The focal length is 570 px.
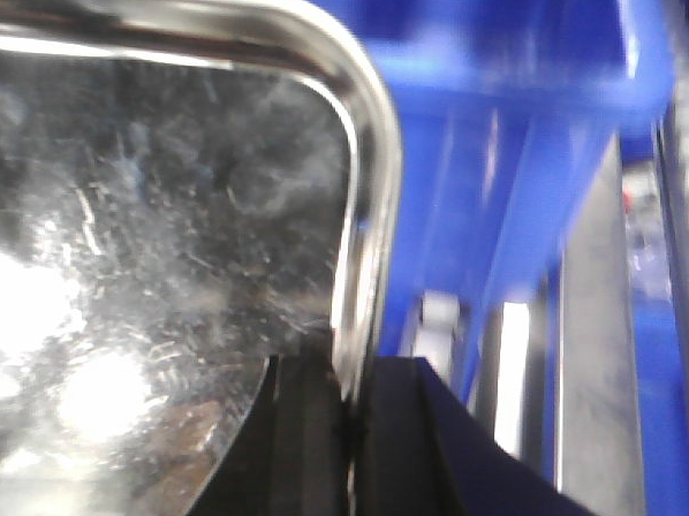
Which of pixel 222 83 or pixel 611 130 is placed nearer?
pixel 222 83

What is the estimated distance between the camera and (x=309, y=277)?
0.149 m

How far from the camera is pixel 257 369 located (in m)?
0.153

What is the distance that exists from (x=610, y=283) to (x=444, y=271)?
0.106 metres

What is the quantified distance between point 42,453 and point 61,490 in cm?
1.1

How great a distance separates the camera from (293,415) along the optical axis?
0.099m

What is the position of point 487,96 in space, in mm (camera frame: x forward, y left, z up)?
(224, -56, 64)

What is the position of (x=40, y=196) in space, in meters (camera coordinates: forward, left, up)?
(0.151, 0.081, 0.016)

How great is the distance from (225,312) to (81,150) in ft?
0.186

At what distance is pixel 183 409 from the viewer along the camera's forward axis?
6.05 inches

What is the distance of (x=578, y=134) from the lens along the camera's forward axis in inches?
9.16

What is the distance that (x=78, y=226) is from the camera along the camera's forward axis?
0.499 ft

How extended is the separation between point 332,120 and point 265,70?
2.0cm

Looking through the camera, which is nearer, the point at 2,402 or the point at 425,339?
the point at 2,402

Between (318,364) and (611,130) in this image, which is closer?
(318,364)

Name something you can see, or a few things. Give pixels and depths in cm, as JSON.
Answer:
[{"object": "silver tray", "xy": [143, 215], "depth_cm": 15.1}]

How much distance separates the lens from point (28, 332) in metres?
0.154

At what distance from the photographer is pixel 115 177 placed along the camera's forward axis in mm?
150
